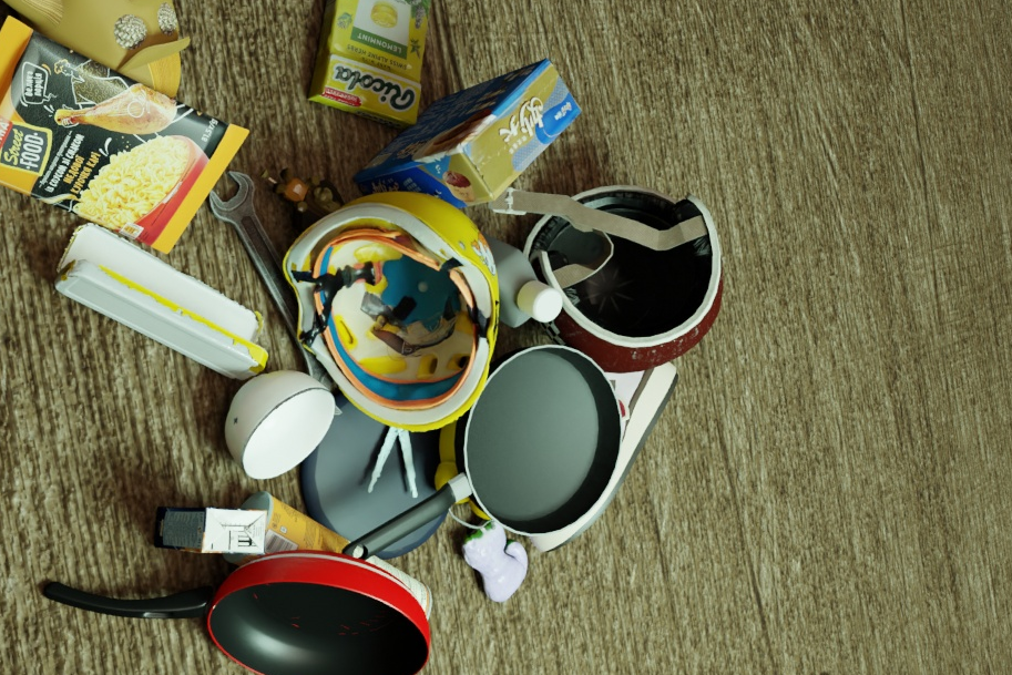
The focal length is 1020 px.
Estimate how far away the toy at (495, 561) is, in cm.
116.9
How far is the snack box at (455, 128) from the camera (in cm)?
107.3
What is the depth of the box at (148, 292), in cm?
96.0
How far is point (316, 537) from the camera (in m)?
0.99
